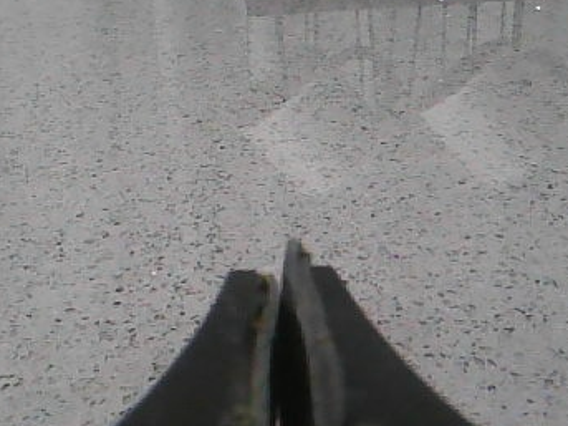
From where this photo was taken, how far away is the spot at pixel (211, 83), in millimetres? 425 mm
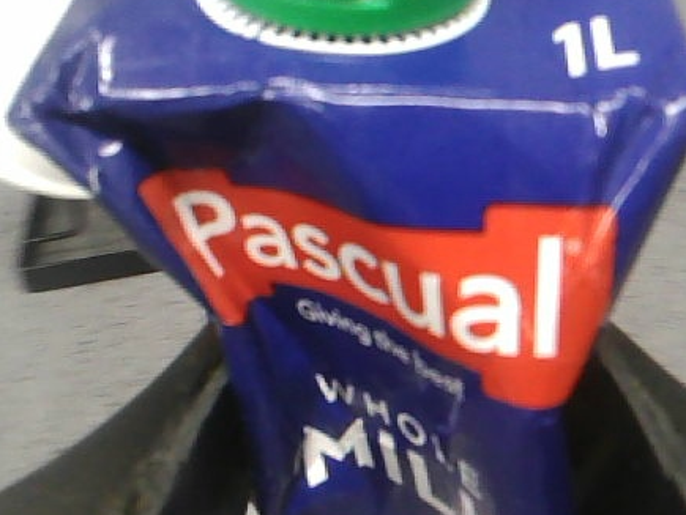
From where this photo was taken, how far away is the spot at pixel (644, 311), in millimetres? 338 mm
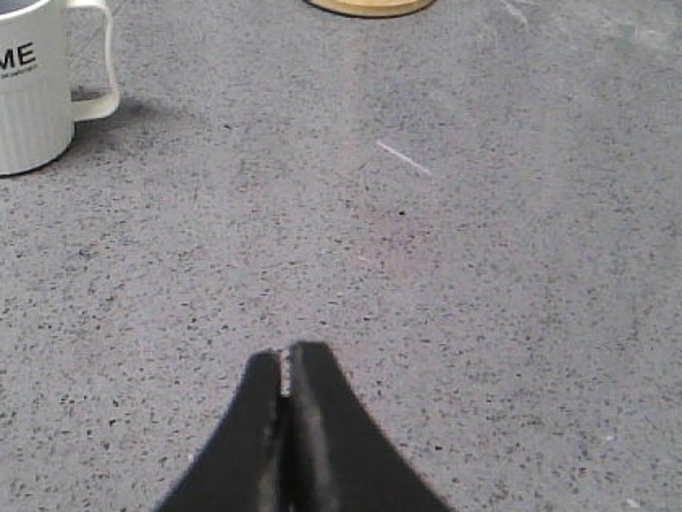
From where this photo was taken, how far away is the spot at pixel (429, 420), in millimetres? 337 mm
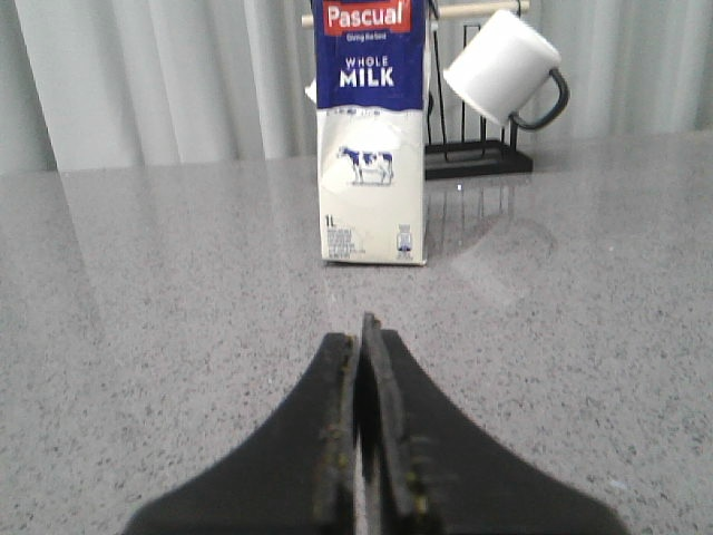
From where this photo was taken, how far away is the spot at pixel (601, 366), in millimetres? 269 mm
